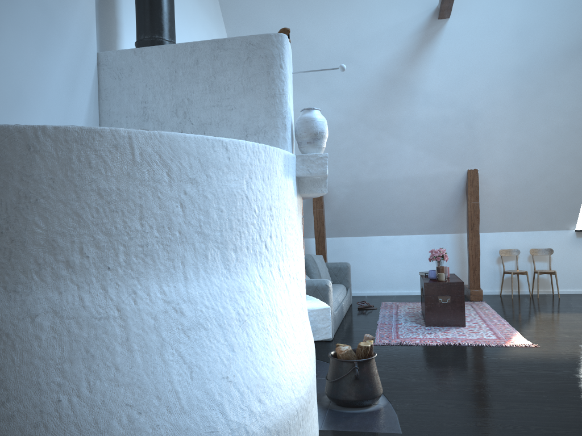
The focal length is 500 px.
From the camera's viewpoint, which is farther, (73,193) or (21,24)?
(21,24)

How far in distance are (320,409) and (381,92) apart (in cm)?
444

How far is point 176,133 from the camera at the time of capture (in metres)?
2.11

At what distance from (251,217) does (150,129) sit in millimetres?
1086

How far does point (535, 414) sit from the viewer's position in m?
3.01

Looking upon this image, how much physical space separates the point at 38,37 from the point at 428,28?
457 centimetres

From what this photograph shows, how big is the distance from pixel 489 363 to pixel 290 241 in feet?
7.72

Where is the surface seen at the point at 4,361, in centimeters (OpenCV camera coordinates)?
(-98, 49, 173)

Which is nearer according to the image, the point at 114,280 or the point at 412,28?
the point at 114,280

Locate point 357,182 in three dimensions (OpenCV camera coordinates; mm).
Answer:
(980, -526, 7461)

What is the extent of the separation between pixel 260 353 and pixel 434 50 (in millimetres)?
5050

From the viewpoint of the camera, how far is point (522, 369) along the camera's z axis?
153 inches

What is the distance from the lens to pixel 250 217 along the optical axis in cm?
240

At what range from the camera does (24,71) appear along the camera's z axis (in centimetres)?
251

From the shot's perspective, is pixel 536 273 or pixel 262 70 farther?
pixel 536 273

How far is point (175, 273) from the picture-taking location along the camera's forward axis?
6.79ft

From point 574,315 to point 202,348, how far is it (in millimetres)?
5423

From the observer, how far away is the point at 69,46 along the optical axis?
113 inches

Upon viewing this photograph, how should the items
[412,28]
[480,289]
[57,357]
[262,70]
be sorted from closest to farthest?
[57,357], [262,70], [412,28], [480,289]

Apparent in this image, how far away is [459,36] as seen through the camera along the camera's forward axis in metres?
5.91

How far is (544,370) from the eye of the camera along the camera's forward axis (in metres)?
3.85

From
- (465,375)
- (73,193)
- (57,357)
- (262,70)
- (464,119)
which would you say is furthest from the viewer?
(464,119)

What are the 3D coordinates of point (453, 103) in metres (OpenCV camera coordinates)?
(2.09, -1.47, 6.45)
